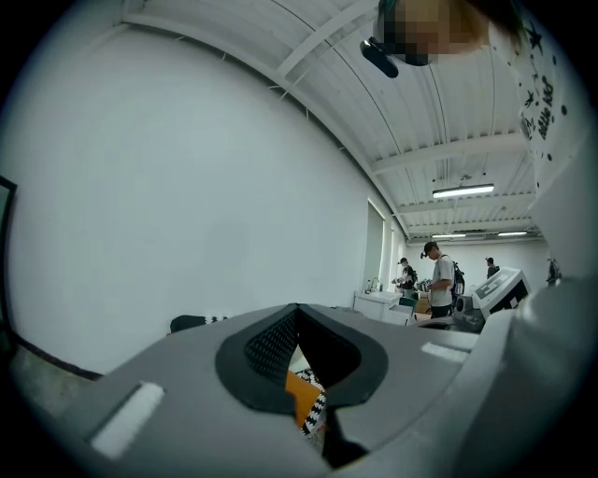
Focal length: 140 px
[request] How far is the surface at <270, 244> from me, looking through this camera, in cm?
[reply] About 99.8 centimetres.
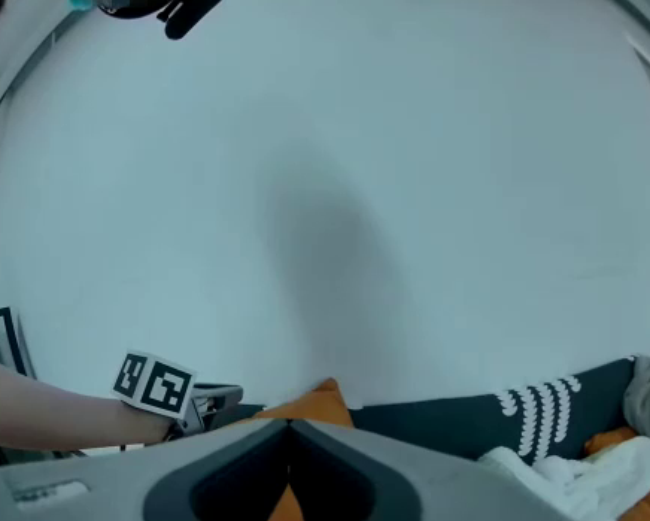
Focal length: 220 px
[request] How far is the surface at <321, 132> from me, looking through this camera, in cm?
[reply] About 49.1 centimetres.
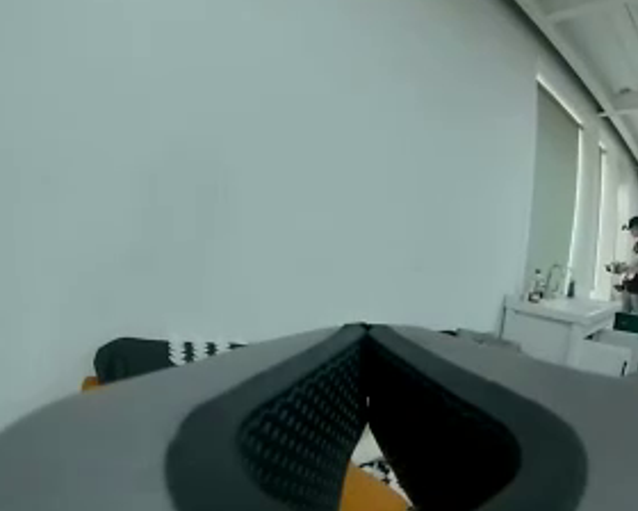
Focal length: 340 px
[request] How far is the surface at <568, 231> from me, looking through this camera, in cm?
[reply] About 282.8 centimetres.
